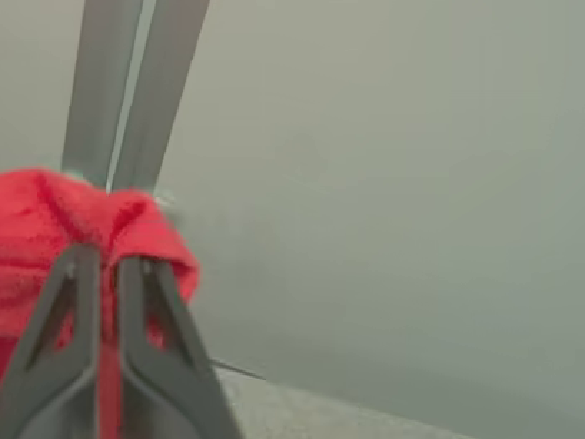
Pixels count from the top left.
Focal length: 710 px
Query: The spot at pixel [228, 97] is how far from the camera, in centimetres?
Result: 48.4 centimetres
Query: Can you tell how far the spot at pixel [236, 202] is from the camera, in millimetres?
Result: 540 millimetres
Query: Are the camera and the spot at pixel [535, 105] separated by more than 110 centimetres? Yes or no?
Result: no
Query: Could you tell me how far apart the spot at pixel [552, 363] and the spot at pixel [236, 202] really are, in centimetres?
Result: 27.0 centimetres
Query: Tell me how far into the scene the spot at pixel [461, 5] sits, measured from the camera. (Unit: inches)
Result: 17.6 inches
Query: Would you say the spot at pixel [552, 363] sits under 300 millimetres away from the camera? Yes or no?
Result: no
